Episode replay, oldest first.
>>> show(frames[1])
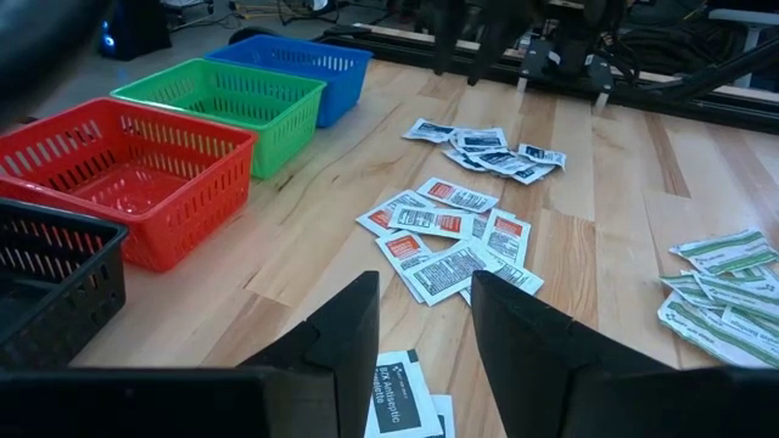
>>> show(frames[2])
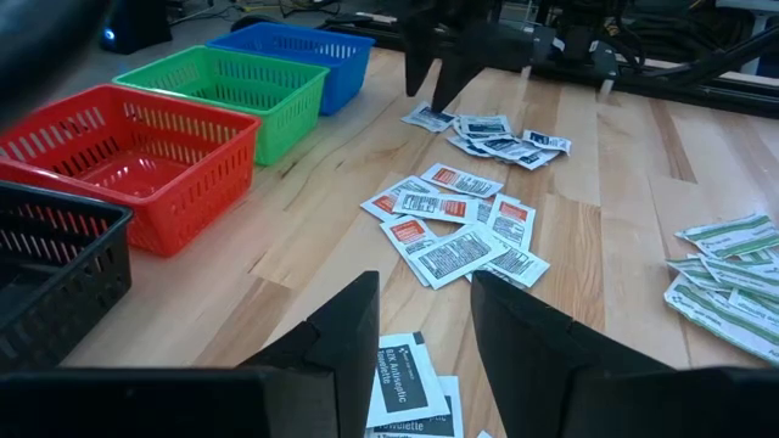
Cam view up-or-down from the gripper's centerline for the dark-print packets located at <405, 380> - Down.
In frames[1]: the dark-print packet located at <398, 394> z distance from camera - 20 centimeters.
